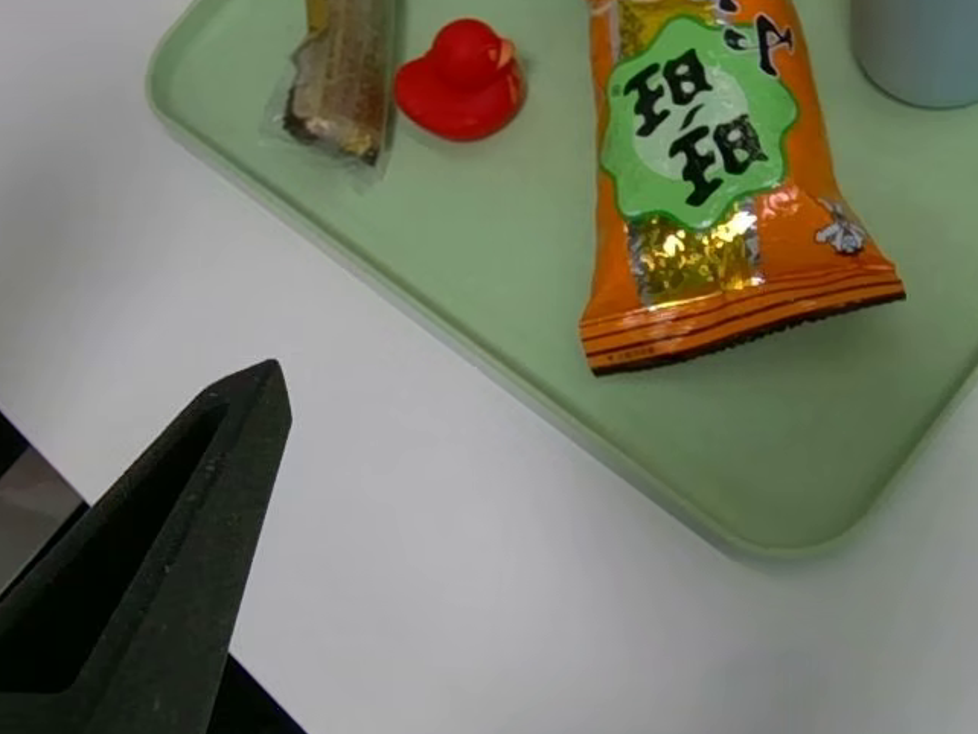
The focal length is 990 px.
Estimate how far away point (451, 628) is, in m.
0.349
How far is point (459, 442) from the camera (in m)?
0.370
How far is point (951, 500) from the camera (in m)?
0.321
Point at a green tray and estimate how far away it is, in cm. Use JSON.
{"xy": [763, 433], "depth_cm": 34.0}
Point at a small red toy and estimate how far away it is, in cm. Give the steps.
Location: (459, 87)
Edges: (421, 125), (510, 43)
Size in pixels = sqrt((510 - 421)^2 + (125 - 43)^2) = 121 px
Real size ≈ 4.7 cm
Depth = focal length * real size / size in pixels = 990 * 4.7 / 121 = 38.5 cm
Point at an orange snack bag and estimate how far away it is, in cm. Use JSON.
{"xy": [736, 250], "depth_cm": 32.8}
